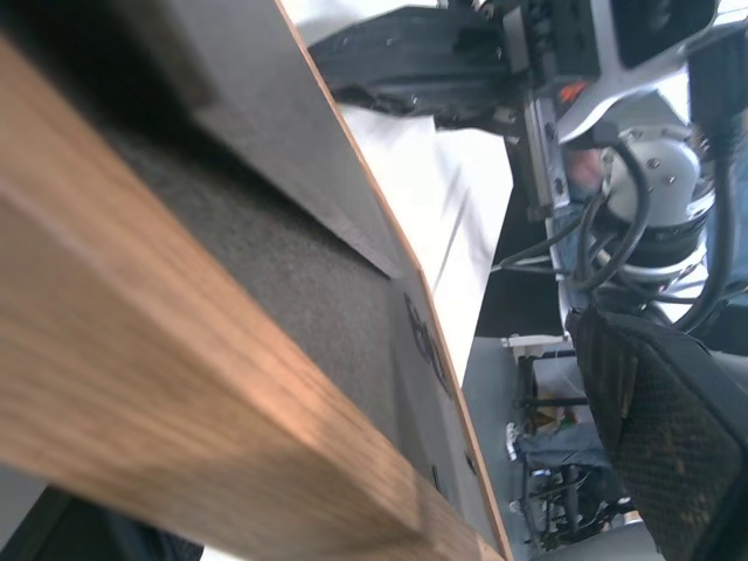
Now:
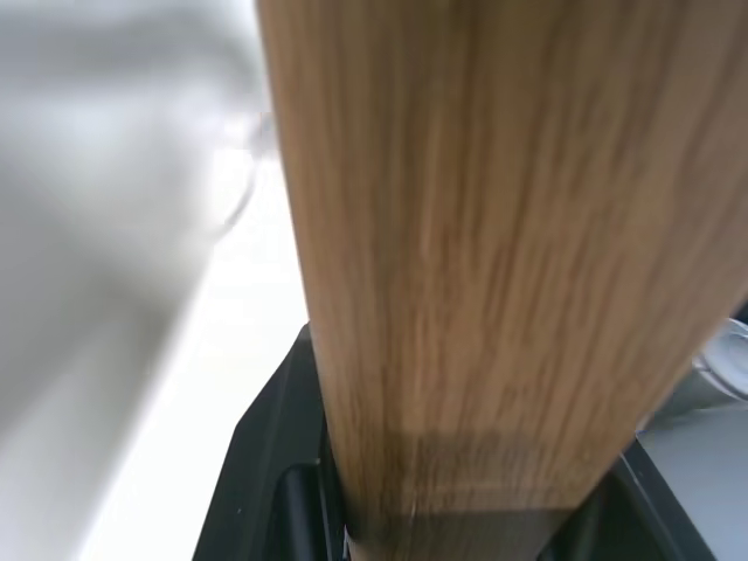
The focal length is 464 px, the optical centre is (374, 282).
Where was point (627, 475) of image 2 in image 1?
on the gripper
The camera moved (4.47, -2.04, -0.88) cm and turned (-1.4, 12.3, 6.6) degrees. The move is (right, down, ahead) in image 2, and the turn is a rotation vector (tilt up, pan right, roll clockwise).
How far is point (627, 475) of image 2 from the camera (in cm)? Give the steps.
Match in image 1: it moves with the camera, so can't triangulate
Depth by eye: about 5.6 cm
